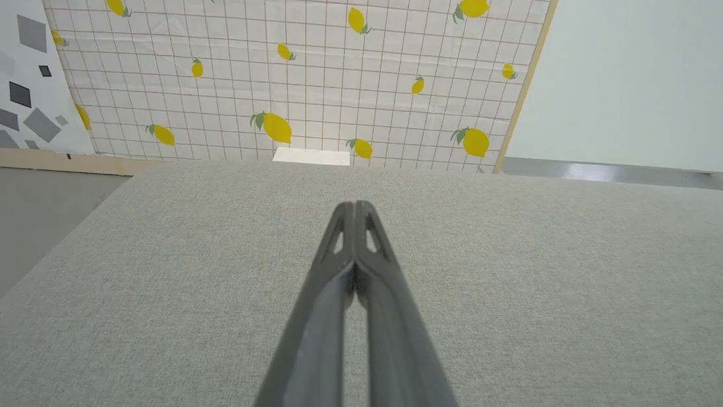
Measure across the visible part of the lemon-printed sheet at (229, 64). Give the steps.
True size ≈ 125.6 cm
Edges: (62, 62), (527, 68)
Apparent size = √((527 − 62)² + (68 − 62)²) = 465 px
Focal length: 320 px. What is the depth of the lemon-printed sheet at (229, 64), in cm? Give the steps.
Depth = focal length × true size ÷ apparent size = 320 × 125.6 ÷ 465 = 86.4 cm
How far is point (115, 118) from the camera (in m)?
0.941
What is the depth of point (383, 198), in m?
0.385
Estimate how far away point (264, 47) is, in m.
0.823
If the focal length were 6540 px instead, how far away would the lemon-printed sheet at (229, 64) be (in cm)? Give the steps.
Depth = focal length × true size ÷ apparent size = 6540 × 125.6 ÷ 465 = 1766.5 cm
